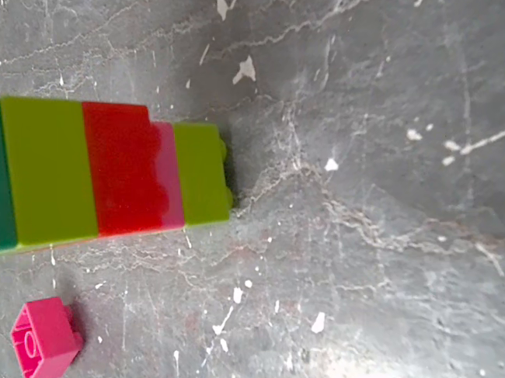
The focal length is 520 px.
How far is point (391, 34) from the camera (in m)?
0.14
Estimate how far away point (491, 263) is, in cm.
12.2
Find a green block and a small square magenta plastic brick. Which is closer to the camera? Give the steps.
Green block: at (40, 125), depth ≈ 12.4 cm
Small square magenta plastic brick: at (44, 338), depth ≈ 26.5 cm
Depths: 12.4 < 26.5
Closer to the camera: green block
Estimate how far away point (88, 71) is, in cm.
25.0
